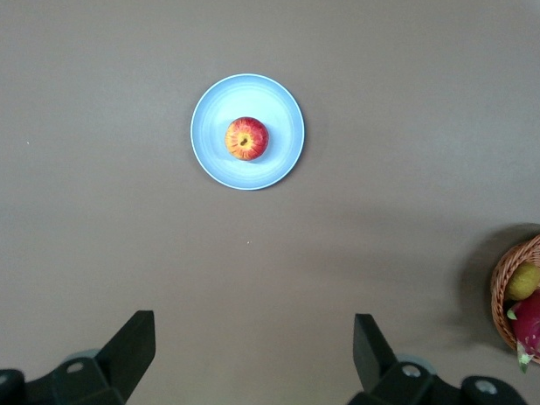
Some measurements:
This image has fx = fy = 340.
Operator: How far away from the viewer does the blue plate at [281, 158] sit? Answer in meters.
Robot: 0.605 meters
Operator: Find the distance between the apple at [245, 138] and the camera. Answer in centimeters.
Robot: 55.1 centimeters
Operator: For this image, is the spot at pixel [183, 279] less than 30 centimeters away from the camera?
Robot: nope
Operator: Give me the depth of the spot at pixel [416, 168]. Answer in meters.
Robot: 0.606 meters
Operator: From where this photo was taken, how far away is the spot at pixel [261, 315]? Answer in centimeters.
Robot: 66.2 centimeters
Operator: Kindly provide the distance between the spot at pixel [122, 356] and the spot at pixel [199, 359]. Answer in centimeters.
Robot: 62.9 centimeters
